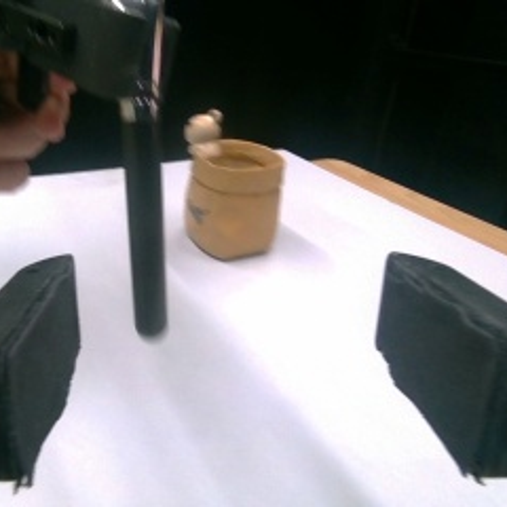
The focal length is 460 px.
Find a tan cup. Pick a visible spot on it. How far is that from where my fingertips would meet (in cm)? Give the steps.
Where the fingertips would meet: at (223, 280), depth ≈ 11.2 cm
Tan cup: at (233, 199), depth ≈ 34.5 cm
Forward = object depth - fingertip depth = 34.5 - 11.2 = 23.3 cm
Right of the fingertips ≈ 2.6 cm
Down from the fingertips ≈ -4.7 cm
Total distance = √(forward² + right² + down²) = √(23.3² + 2.6² + (-4.7)²) = 23.9 cm
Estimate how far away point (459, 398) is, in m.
0.08
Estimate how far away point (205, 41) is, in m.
1.00
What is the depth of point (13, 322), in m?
0.07
